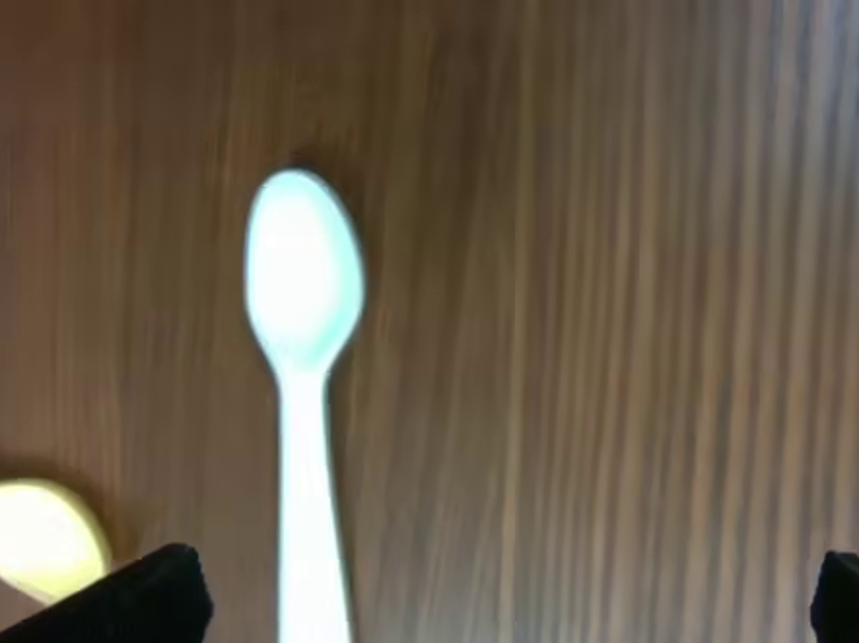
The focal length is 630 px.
TCP lateral offset to the white spoon at pixel x=304, y=391: left: 6.0 cm
the white spoon at pixel x=304, y=391 depth along approach from the gripper tips: 9.0 cm
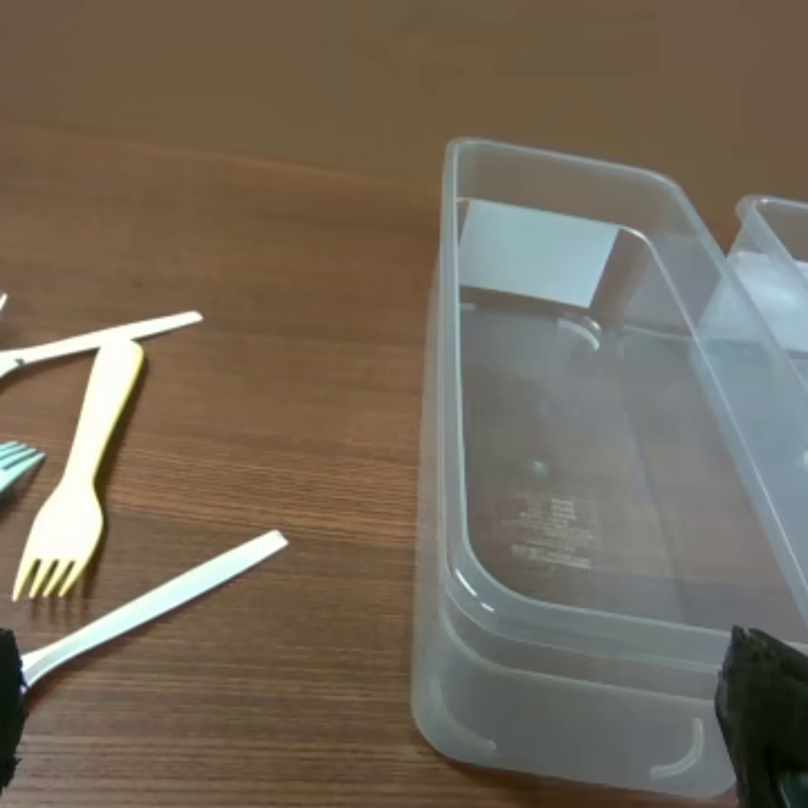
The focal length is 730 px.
TCP lateral offset to the yellow fork at pixel x=81, y=470: left: 12.2 cm
the yellow fork at pixel x=81, y=470 depth along approach from the gripper tips: 19.0 cm
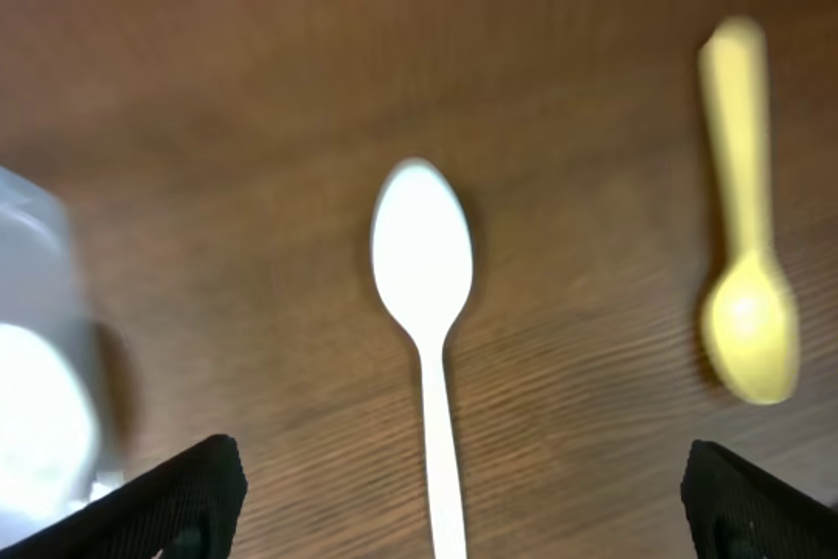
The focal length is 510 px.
TCP lateral offset to the white spoon at pixel x=422, y=266: left: 1.6 cm
the white spoon at pixel x=422, y=266 depth along approach from the gripper tips: 10.5 cm
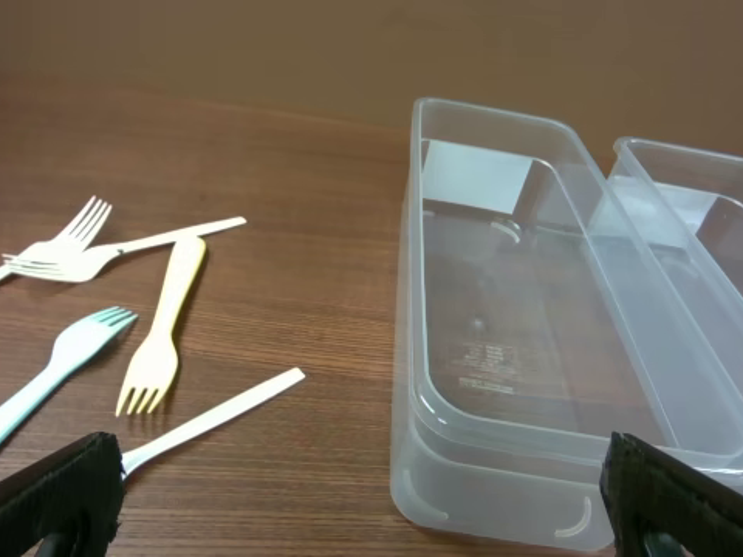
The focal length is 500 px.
TCP lateral offset to the pale sticker at pixel x=475, y=175: right: 9.7 cm
the pale sticker at pixel x=475, y=175 depth along approach from the gripper tips: 36.4 cm
